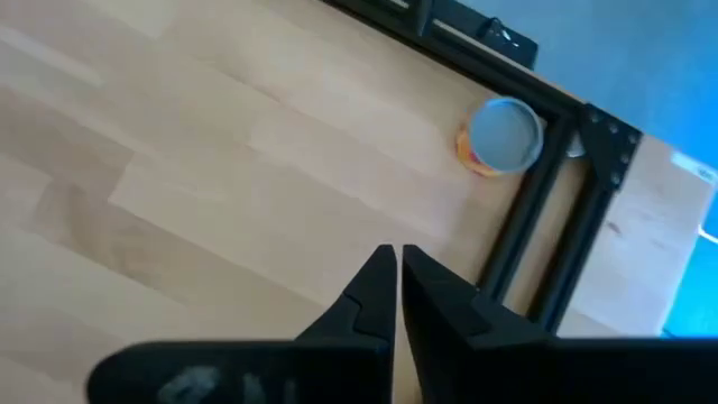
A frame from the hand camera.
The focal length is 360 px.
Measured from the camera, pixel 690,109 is 133 cm away.
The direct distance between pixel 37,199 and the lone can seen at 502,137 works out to 39 cm.
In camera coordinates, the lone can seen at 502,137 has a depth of 31 cm.
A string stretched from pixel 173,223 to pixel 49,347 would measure 14 cm.
